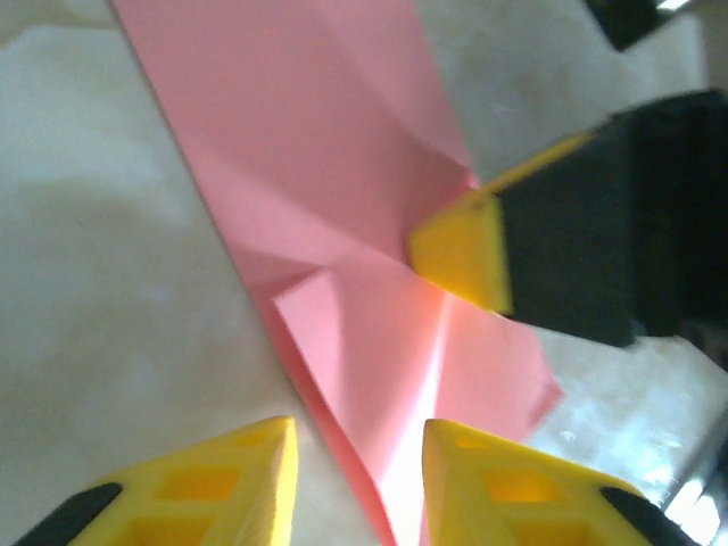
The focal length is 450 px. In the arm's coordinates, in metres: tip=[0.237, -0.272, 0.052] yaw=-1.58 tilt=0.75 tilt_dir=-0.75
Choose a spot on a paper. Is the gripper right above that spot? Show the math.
Paper: pixel (319, 148)
Where the gripper would land: (281, 403)
Offset right in the image: about 0.010 m
Offset up in the image: about 0.077 m
Image right, in the arm's axes = (cos(yaw), sin(yaw)) = (cos(-1.58), sin(-1.58)) = (-0.009, -1.000)
Image up, in the arm's axes = (-sin(yaw), cos(yaw)) = (1.000, -0.009)
Move = offset right * image right + offset up * image up = 0.010 * (-0.009, -1.000) + 0.077 * (1.000, -0.009) = (0.077, -0.011) m
Target = tip + move = (0.237, -0.272) + (0.077, -0.011) = (0.314, -0.283) m
Distance to move = sqrt(0.077^2 + (-0.011)^2) = 0.078 m
Lined up (within 0.02 m)? 0.078 >= 0.02, so no
